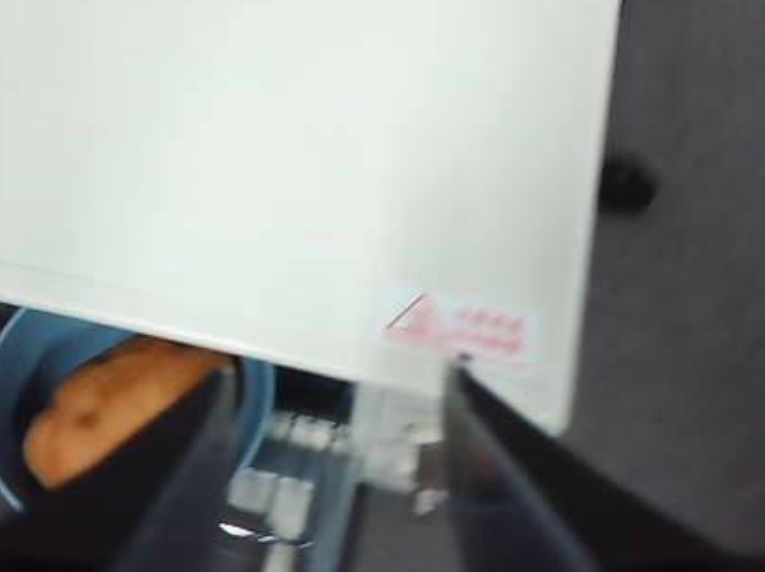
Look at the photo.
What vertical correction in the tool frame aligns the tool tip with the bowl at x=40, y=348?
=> 0.125 m down.
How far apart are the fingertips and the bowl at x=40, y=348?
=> 0.302 m.
